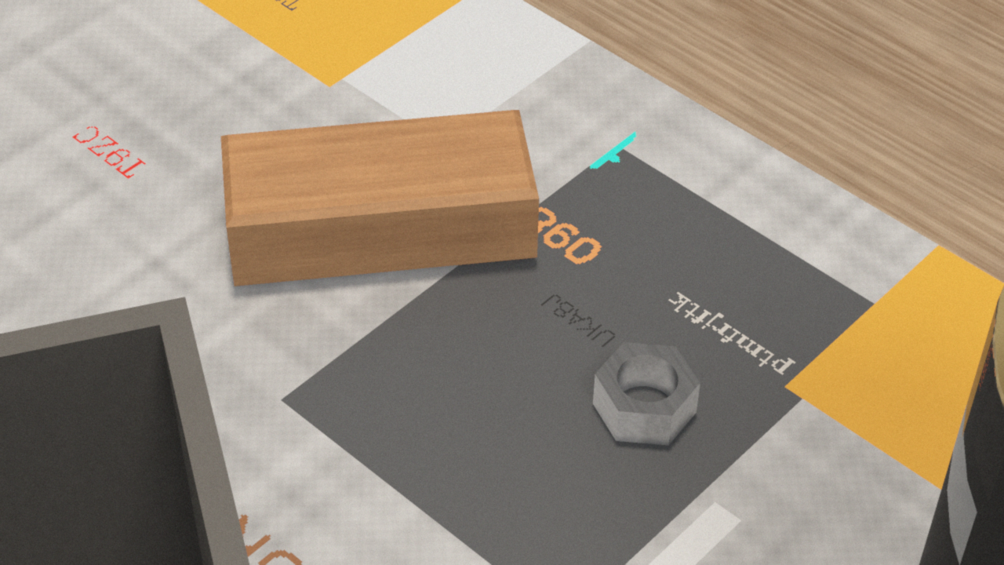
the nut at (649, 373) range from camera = 34.0 centimeters
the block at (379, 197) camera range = 34.9 centimeters
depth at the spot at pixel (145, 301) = 35.5 centimeters
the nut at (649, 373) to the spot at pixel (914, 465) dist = 4.9 centimeters
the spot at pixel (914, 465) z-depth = 33.1 centimeters
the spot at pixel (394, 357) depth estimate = 34.7 centimeters
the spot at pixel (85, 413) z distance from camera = 25.9 centimeters
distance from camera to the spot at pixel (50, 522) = 27.4 centimeters
